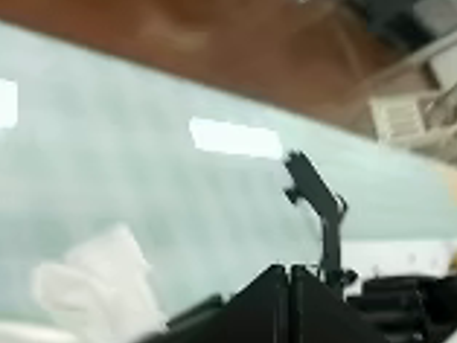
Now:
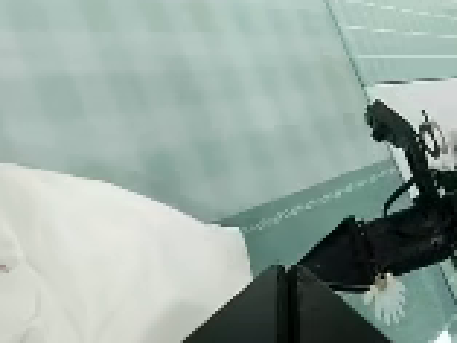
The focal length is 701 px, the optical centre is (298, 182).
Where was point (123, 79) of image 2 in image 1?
[104, 223]
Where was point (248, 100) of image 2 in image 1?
[214, 248]
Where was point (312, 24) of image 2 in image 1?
[272, 183]
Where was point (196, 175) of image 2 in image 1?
[165, 314]
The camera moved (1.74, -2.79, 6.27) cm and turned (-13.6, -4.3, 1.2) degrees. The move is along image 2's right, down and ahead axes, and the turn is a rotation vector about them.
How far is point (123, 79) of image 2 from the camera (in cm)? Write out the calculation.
In image 1: (104, 223)
Lens distortion: small
Without the rotation = (104, 223) rotated by (13.6, 4.3, -1.2) degrees = (157, 59)
Parallax in x = 157 - 123 = 34 px
Pixels from centre = 157 - 298 = -141 px
Depth = (focal length · move right - pixels from centre · move ahead) / parallax = (701 · 1.74 - (-141) · 6.27) / 34 = (1219.74 - (-884.07)) / 34 = 2103.81 / 34 = 61.9 cm
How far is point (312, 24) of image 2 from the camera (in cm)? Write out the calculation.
In image 1: (272, 183)
Lens distortion: small
Without the rotation = (272, 183) rotated by (13.6, 4.3, -1.2) degrees = (323, 13)
Parallax in x = 323 - 312 = 11 px
Pixels from centre = 323 - 298 = 25 px
Depth = (focal length · move right - pixels from centre · move ahead) / parallax = (701 · 1.74 - 25 · 6.27) / 11 = (1219.74 - 156.75) / 11 = 1062.99 / 11 = 96.6 cm
